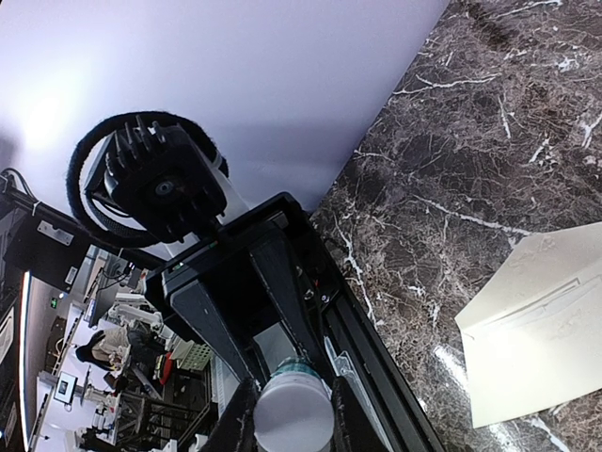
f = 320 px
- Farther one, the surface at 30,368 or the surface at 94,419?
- the surface at 30,368
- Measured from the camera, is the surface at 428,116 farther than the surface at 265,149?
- no
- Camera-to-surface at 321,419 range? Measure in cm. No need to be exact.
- 8 centimetres
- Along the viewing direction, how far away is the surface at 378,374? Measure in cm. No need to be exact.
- 38 centimetres
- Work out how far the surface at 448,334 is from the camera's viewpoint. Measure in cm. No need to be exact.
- 32 centimetres
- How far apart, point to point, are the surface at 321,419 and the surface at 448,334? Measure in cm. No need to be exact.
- 31 centimetres
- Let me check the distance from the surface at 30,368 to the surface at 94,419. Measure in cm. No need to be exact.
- 221 centimetres
